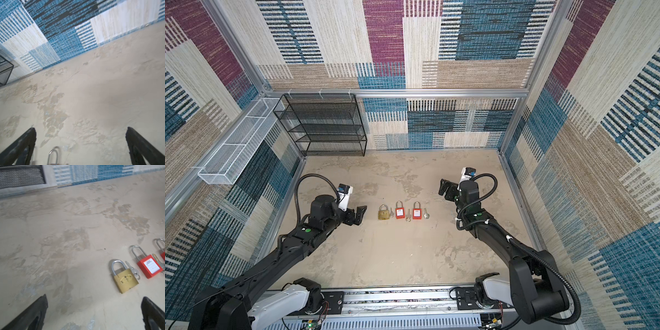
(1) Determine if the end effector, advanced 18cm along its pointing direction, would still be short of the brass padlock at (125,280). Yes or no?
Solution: No.
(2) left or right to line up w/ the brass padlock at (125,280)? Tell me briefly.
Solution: Relative to the gripper, the brass padlock at (125,280) is on the right.
